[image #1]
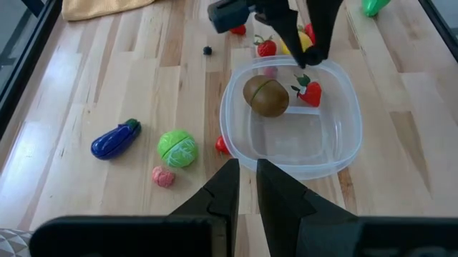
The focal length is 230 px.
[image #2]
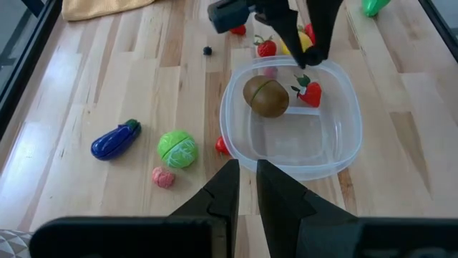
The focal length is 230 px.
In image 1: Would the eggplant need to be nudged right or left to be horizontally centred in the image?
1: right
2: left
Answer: 1
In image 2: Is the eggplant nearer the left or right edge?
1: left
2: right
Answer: 1
